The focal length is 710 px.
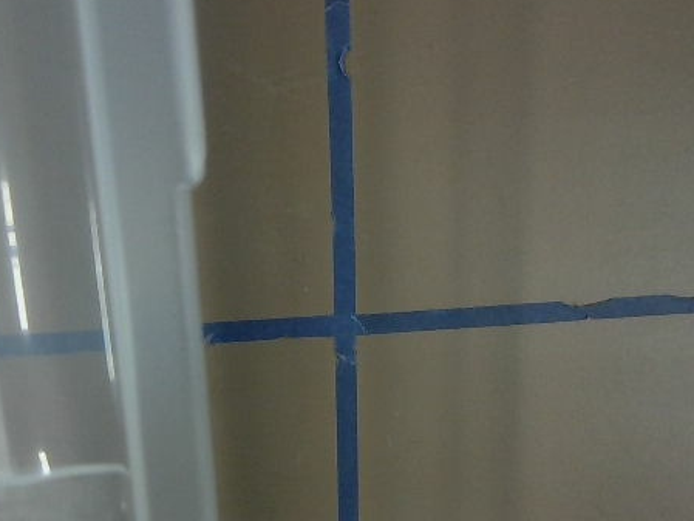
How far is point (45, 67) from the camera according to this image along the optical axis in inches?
11.11

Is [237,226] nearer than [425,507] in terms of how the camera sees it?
Yes

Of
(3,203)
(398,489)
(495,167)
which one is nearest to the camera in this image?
(3,203)

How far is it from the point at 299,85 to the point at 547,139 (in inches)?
4.42

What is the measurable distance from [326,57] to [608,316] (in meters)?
0.178

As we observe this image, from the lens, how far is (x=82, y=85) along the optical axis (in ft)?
0.938

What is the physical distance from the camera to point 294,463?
1.101 feet

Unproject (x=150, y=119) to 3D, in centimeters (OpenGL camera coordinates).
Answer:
(-8.1, 5.8, -29.3)

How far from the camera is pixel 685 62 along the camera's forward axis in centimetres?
32.5

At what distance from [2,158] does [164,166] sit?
65 millimetres

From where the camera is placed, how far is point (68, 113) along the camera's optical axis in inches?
11.31

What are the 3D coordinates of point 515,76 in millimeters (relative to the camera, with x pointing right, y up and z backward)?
(72, 79, -314)

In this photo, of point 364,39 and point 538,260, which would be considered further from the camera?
point 538,260

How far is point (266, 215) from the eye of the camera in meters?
0.309

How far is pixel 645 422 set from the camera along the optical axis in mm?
361

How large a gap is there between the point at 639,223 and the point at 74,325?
259mm

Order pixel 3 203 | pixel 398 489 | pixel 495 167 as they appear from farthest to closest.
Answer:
pixel 398 489 → pixel 495 167 → pixel 3 203

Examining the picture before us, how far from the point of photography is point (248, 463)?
33.2 centimetres

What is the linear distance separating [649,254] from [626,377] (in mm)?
62

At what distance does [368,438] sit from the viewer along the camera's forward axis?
339 mm

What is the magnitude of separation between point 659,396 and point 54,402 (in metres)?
0.289

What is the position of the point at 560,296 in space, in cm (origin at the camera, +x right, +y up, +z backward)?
(9.9, -1.7, -33.9)
